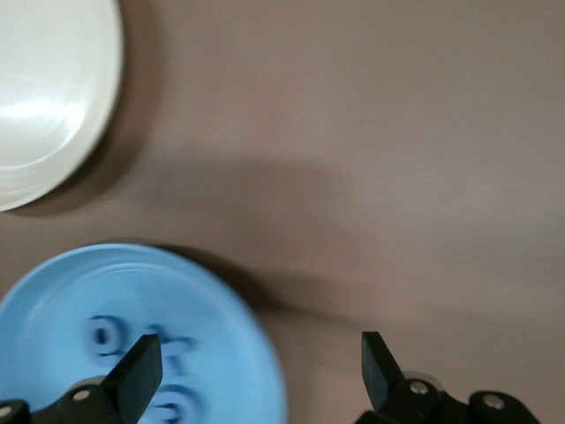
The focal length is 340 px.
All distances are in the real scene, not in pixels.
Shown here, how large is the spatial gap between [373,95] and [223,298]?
0.506 feet

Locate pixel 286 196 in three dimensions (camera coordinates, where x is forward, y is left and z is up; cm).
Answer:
(21.5, -0.1, 1.1)

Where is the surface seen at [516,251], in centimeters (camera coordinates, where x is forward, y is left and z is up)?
(20.3, -13.9, -2.3)

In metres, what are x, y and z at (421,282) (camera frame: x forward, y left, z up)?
(0.211, -0.085, -0.043)

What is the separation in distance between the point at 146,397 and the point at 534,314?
219 mm

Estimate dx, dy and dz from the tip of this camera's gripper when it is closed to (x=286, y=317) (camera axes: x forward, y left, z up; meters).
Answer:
(0.057, -0.012, -0.008)

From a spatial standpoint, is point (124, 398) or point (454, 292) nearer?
point (124, 398)

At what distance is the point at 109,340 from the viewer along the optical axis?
22.7cm

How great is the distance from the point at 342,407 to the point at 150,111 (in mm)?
229

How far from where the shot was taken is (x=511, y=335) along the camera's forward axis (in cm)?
20.8

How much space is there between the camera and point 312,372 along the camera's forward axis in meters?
0.22

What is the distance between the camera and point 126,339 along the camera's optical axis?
8.94 inches

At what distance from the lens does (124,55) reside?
217 mm

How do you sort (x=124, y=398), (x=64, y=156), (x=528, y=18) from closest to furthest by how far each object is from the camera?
(x=124, y=398)
(x=528, y=18)
(x=64, y=156)

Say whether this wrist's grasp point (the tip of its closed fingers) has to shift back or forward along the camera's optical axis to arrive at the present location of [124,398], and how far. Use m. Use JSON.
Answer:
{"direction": "back", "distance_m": 0.050}

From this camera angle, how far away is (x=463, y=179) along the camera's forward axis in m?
0.20

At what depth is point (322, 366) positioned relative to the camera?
0.726ft

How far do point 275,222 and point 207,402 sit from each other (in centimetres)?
12.8

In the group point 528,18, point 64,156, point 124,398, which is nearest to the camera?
point 124,398

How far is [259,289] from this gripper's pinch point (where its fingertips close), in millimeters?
58

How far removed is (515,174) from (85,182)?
0.27m

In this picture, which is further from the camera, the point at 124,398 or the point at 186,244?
the point at 186,244

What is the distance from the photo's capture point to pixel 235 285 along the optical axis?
0.22 metres

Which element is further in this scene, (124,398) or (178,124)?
(178,124)

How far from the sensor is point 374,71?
0.667 feet

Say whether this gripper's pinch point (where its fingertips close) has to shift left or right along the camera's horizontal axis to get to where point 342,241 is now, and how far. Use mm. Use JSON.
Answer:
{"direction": "right", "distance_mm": 47}

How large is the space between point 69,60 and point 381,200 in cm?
21.9
